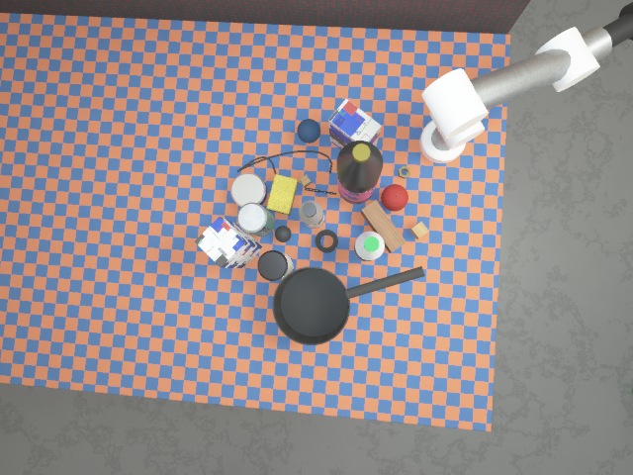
**Can you tell how far the ball @ x=309, y=131 is from the camera?
Options: 72.8 cm | 103.6 cm**
103.6 cm

**depth of the box @ x=352, y=126
Options: 92.8 cm | 47.0 cm**
92.8 cm

**What is the direct line distance between the box @ x=352, y=126 and point x=460, y=62?
Options: 36.9 cm | 19.7 cm | 10.5 cm**
36.9 cm

**Now determine: the bottle @ x=369, y=246 or point x=426, y=131, which is farther from the camera?
Options: point x=426, y=131 | the bottle @ x=369, y=246**
point x=426, y=131

**How far back from the lens is point x=389, y=203?
Options: 195.9 cm | 101.7 cm**
101.7 cm

**How far is point x=246, y=164 from me, looking through this camera?
Options: 62.2 cm | 109.1 cm | 191.3 cm**
109.1 cm

